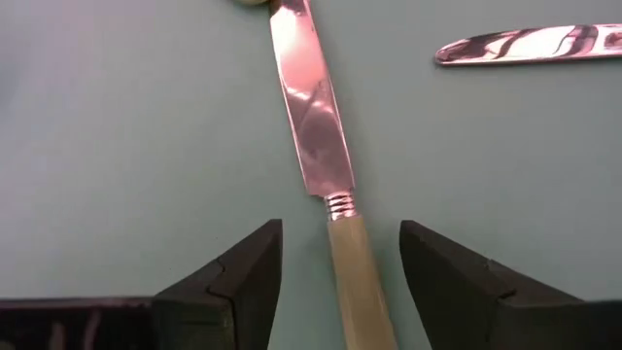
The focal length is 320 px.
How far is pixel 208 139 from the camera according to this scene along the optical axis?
0.388 ft

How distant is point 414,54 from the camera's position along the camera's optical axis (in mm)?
122

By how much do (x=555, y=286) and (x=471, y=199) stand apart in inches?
1.59

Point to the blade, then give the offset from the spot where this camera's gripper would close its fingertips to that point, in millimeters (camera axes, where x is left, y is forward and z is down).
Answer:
(316,107), offset (9, 7, -45)

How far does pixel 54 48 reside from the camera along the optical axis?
126mm

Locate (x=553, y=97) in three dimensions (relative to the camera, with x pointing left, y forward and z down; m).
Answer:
(-0.091, 0.118, -0.030)

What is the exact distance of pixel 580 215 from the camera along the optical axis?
111 millimetres

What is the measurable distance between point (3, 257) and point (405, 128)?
15.5cm

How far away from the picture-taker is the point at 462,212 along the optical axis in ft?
0.37

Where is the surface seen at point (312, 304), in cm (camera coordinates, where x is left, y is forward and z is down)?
(0.0, 10.9, 4.4)

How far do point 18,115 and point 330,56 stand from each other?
124 millimetres

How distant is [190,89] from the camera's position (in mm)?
122

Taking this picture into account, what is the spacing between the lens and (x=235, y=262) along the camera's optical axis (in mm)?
72

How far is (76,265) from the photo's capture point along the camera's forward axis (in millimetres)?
112

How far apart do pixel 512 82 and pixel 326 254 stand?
0.316 feet
